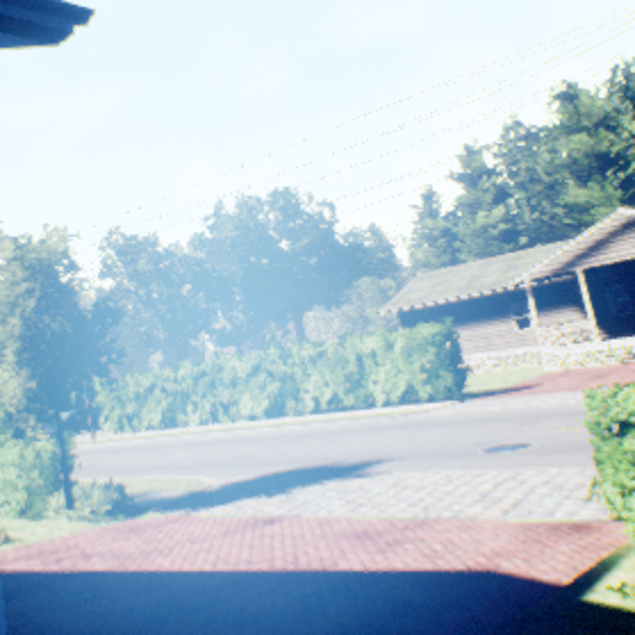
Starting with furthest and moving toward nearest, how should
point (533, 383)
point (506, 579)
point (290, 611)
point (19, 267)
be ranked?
1. point (533, 383)
2. point (19, 267)
3. point (506, 579)
4. point (290, 611)

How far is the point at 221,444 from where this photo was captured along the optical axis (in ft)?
91.4

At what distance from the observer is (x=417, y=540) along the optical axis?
10672 millimetres

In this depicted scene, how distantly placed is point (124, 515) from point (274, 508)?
11.5ft

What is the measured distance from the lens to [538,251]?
1807 inches

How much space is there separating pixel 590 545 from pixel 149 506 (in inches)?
404

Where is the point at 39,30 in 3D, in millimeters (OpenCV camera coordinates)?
(-1498, -1541, 3624)

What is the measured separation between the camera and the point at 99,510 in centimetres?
1589

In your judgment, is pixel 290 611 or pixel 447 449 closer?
pixel 290 611

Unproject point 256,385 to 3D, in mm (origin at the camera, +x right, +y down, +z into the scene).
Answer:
(-3076, 3092, 34546)

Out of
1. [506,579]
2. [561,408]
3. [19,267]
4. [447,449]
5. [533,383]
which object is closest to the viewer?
[506,579]

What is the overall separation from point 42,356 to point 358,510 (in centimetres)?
793

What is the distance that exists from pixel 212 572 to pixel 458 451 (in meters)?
9.51

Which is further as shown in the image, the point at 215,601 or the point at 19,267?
the point at 19,267

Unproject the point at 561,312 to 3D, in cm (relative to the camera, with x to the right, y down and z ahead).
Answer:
(1276, -46, 4140)

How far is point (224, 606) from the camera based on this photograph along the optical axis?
8.04 metres

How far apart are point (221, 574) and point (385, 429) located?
15.4 metres

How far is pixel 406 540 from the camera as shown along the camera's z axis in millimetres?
10752

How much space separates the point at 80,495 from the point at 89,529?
1700 millimetres

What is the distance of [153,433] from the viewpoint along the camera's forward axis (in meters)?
37.3

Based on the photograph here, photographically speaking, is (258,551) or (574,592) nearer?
(574,592)

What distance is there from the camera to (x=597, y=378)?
29864 millimetres

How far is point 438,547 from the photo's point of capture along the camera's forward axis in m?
10.1
